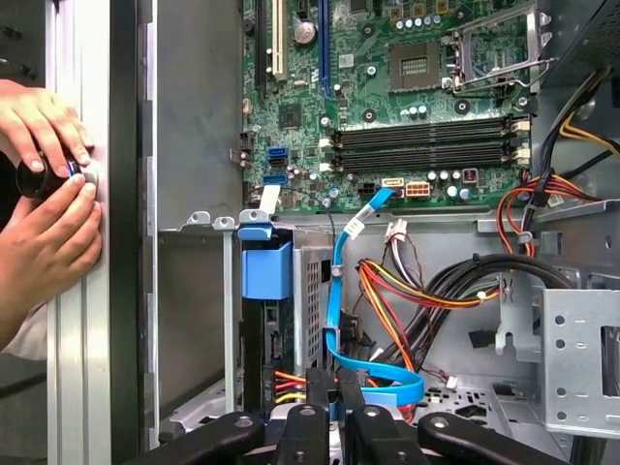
> What's the depth to the spot at pixel x=163, y=418?
[A] 5.3 cm
[B] 14.1 cm
[C] 22.9 cm
[D] 8.7 cm
C
> Find the distance between the motherboard at x=407, y=107 and the camera.
[A] 15.7 cm
[B] 32.3 cm
[C] 22.5 cm
B
> how far between the motherboard at x=407, y=107 and the spot at pixel x=411, y=223
[A] 9.8 cm
[B] 20.3 cm
A
> Is the disk at x=266, y=271 farther from the camera than the spot at pixel x=351, y=345, or is it the other way around?
[A] the disk at x=266, y=271
[B] the spot at pixel x=351, y=345
B
> Which of the two, the spot at pixel x=378, y=369 or the spot at pixel x=411, y=223, is further from the camera?
[A] the spot at pixel x=378, y=369
[B] the spot at pixel x=411, y=223
B
